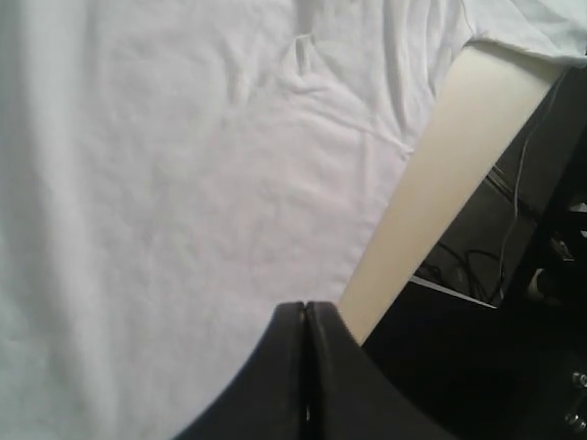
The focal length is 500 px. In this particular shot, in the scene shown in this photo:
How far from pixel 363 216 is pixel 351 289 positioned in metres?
0.047

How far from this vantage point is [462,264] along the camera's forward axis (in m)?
1.224

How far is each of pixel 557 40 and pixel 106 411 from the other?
399 mm

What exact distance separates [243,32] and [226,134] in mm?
67

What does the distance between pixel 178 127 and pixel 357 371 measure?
0.235m

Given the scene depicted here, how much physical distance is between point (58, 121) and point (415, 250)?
0.728 feet

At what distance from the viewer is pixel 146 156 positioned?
28.5cm

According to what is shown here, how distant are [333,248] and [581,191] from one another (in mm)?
251

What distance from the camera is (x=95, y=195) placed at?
27.7 cm

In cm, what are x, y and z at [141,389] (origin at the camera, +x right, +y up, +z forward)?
(-7.7, -8.5, 26.0)

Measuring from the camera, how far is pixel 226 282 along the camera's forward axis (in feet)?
0.933

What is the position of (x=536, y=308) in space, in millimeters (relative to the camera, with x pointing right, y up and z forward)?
(236, -86, 493)

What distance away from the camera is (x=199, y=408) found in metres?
0.265

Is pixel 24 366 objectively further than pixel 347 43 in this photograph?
No

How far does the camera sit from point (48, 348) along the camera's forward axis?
9.94 inches

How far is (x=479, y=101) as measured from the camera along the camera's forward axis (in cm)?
36.2

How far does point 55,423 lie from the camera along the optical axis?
0.802ft

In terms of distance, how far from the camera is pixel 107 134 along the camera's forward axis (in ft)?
0.920

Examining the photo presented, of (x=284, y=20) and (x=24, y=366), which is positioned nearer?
(x=24, y=366)

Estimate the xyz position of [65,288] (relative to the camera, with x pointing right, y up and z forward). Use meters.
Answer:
(-0.117, -0.035, 0.263)

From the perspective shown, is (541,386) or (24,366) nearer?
(24,366)
